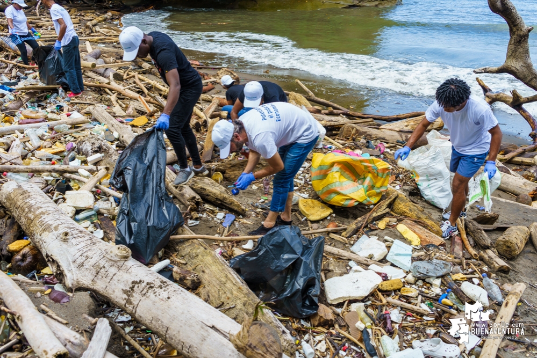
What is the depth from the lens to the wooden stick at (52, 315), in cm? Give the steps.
Edges: (40, 305), (66, 323)
Real size parallel to the image plane ~ 21.8 cm
Size in pixels = sqrt((66 - 40)**2 + (323 - 305)**2) = 32 px
Focal length ~ 350 px
Depth = focal length * real size / size in pixels = 350 * 21.8 / 32 = 238.4 cm
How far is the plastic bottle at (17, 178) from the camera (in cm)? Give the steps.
Edges: (6, 173), (27, 181)
Real size parallel to the image plane ~ 24.6 cm
Size in pixels = sqrt((27 - 6)**2 + (181 - 173)**2) = 22 px
Depth = focal length * real size / size in pixels = 350 * 24.6 / 22 = 391.4 cm
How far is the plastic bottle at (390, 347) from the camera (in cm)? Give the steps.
Edges: (383, 335), (393, 353)
Real size parallel to the image plane ~ 14.8 cm
Size in pixels = sqrt((393 - 383)**2 + (353 - 335)**2) = 21 px
Depth = focal length * real size / size in pixels = 350 * 14.8 / 21 = 246.7 cm
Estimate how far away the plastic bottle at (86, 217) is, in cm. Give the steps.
Edges: (73, 219), (96, 214)
Real size parallel to the image plane ~ 23.5 cm
Size in pixels = sqrt((96 - 73)**2 + (219 - 214)**2) = 24 px
Depth = focal length * real size / size in pixels = 350 * 23.5 / 24 = 342.7 cm
